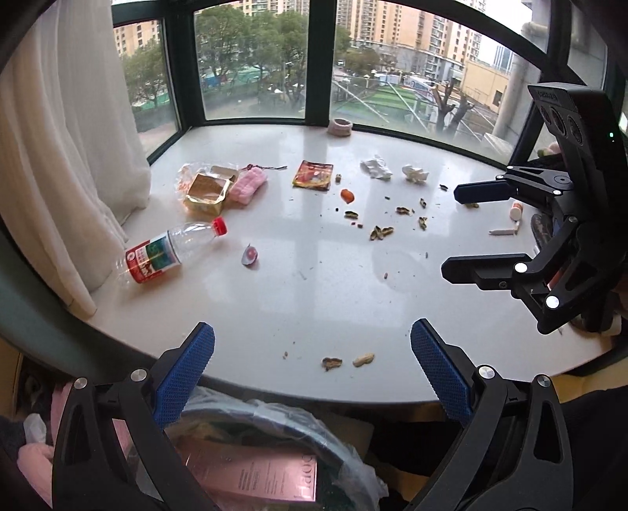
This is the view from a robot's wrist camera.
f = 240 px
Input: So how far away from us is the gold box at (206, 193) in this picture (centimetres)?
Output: 44.4cm
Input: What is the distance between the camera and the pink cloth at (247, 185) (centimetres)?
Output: 47.4cm
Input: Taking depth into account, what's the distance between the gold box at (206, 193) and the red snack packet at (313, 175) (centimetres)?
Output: 24.9cm
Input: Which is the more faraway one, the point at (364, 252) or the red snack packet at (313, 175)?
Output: The red snack packet at (313, 175)
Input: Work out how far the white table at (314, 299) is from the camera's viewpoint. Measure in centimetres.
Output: 35.6cm
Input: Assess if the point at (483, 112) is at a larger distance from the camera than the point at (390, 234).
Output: Yes
